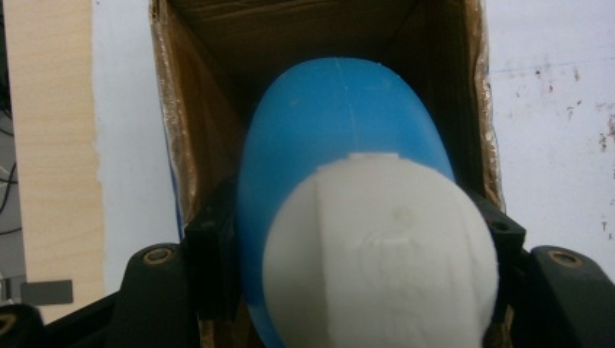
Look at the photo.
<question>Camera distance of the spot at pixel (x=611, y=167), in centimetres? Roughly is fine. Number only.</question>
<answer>26</answer>
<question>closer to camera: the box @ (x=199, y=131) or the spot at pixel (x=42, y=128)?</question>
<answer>box @ (x=199, y=131)</answer>
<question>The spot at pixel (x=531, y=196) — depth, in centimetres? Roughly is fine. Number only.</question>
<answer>26</answer>
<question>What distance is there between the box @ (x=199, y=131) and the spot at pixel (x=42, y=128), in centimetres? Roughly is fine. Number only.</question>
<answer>25</answer>
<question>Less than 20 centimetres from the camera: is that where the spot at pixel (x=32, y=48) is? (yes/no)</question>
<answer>No.</answer>
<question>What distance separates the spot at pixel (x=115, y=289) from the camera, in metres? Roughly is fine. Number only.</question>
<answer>0.26</answer>
